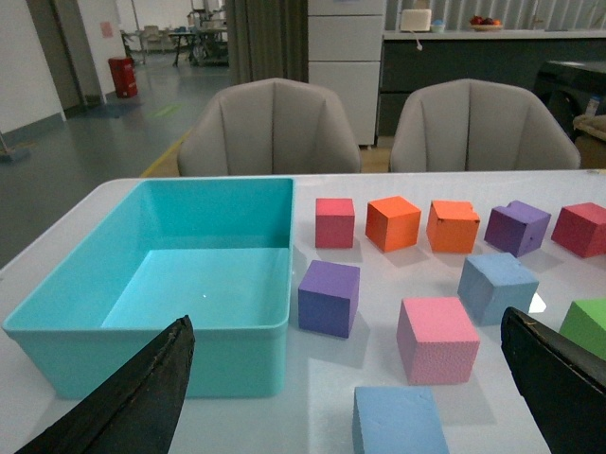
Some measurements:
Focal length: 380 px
- Measuring x from the photo's centre, increasing to the left, is the green block @ [583, 326]'s horizontal error negative or positive?
- Negative.
- Which is horizontally closer to the image's left edge, the blue block @ [396, 420] or the green block @ [583, 326]?
- The blue block.
- Was the camera aimed too far right to have the blue block @ [396, 420] centred?
- No.
